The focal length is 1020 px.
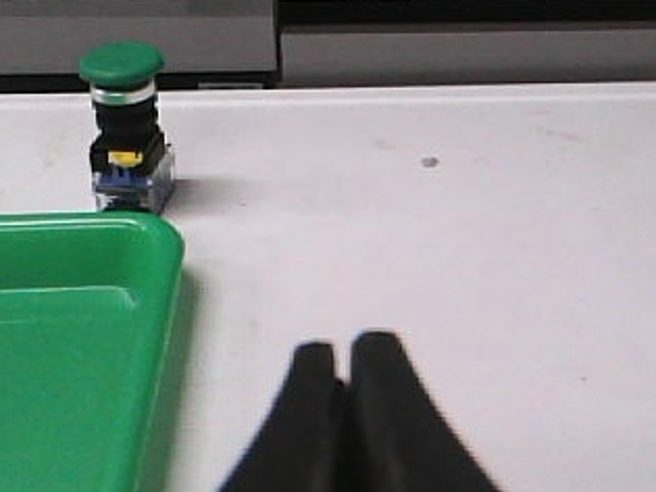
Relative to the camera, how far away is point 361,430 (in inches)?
3.68

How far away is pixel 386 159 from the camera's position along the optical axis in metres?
0.532

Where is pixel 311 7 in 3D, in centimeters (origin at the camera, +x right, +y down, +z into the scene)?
(-1.0, -14.1, 59.8)

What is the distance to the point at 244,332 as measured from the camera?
16.31 inches

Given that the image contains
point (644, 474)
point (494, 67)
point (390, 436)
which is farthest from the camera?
point (494, 67)

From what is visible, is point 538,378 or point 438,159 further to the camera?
point 438,159

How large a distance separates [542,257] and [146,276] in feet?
0.564

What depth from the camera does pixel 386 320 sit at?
1.377 ft

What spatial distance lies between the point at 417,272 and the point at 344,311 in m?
0.042

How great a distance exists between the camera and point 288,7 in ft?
1.958

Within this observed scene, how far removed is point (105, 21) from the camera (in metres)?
0.587

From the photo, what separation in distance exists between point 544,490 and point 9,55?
412mm

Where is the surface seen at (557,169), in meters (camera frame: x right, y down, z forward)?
(0.116, -0.039, 0.518)

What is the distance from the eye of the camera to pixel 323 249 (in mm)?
464

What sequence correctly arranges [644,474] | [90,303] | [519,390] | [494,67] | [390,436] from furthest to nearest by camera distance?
[494,67] > [90,303] > [519,390] > [644,474] > [390,436]

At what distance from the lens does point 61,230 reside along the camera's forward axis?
0.433 meters

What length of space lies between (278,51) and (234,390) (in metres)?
0.276

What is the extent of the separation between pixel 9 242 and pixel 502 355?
8.19 inches

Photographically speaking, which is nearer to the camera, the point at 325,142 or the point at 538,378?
the point at 538,378

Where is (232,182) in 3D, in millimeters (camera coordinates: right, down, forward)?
(-48, -32, 515)

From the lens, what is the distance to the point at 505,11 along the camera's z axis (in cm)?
59.5

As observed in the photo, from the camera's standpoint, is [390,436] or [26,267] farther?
[26,267]

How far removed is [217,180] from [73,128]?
10.5cm
